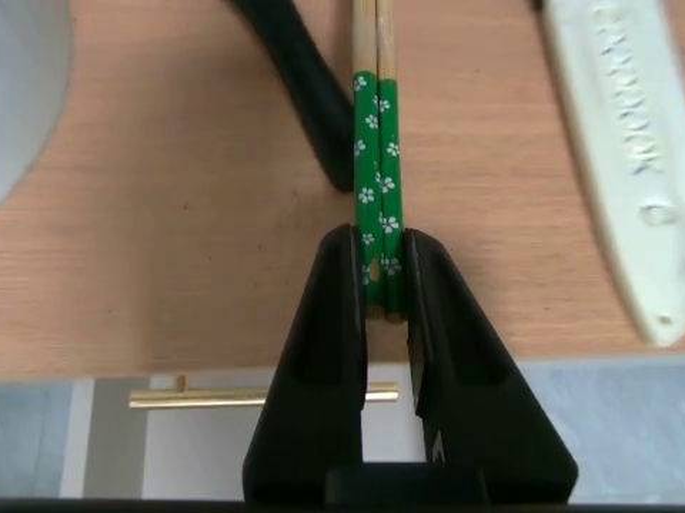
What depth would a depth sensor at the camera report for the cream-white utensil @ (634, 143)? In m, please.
Close to 0.17 m.
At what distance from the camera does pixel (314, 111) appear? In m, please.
0.17 m, roughly.
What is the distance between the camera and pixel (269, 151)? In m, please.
I'd say 0.17 m.
